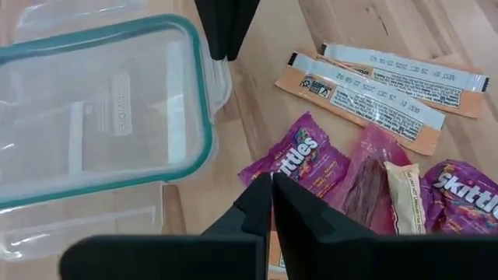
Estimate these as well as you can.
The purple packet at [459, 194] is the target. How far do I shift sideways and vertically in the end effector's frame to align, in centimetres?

Right 14.5 centimetres and down 4.4 centimetres.

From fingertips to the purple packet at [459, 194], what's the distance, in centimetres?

16.5 centimetres.

